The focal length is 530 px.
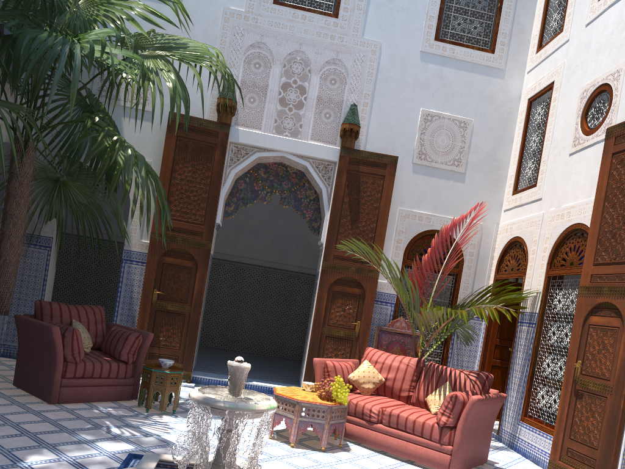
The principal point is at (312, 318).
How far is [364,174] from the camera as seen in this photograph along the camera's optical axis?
5.25 m

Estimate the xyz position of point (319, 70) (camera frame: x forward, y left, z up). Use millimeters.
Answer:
(5243, -69, 2435)

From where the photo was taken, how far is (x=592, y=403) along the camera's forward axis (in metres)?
3.55

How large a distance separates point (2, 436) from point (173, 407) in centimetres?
127

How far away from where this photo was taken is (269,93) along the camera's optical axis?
5.20m

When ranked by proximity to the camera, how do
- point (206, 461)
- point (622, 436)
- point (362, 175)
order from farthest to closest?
point (362, 175) → point (622, 436) → point (206, 461)

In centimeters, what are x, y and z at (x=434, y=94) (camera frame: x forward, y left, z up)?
(539, -123, 226)

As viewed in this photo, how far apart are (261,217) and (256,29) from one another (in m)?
3.10

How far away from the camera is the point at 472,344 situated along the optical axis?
5.38 meters

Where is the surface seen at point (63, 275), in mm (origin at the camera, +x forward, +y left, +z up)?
(7697, 3589, 632)

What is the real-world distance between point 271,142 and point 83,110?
5.53 ft

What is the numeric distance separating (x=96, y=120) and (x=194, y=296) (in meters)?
1.93

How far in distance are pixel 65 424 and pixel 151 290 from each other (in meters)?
2.02

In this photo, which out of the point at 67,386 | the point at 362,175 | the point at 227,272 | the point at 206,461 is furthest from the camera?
the point at 227,272

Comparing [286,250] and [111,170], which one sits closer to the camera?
[111,170]

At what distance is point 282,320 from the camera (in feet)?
26.5

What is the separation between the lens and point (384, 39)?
5.31 metres

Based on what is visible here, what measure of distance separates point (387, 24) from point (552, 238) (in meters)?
2.71

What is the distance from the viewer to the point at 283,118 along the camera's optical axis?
17.1ft

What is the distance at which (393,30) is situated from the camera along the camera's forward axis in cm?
531

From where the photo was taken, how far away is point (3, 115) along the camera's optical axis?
9.72 feet

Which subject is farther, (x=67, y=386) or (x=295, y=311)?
(x=295, y=311)
